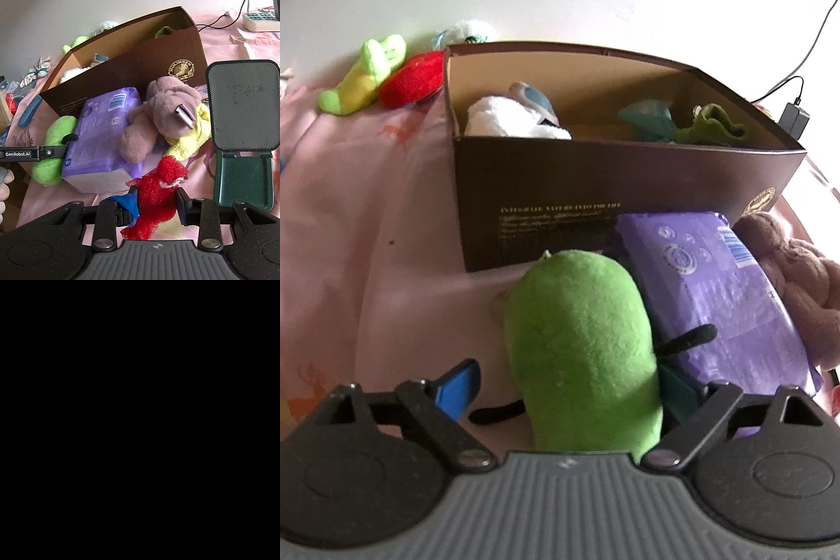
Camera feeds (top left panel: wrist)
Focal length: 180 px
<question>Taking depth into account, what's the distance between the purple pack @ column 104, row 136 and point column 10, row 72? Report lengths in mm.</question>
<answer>About 1122 millimeters.</answer>
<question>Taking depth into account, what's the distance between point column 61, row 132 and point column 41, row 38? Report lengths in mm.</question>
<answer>About 747 millimeters.</answer>
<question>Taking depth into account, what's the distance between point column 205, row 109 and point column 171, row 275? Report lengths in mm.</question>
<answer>About 228 millimeters.</answer>
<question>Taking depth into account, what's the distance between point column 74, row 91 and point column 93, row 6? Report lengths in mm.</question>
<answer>About 524 millimeters.</answer>
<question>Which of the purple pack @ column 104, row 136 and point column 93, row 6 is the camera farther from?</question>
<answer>Point column 93, row 6.</answer>
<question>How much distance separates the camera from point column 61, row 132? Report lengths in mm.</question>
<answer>About 276 millimeters.</answer>
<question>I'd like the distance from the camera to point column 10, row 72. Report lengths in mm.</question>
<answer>About 893 millimeters.</answer>
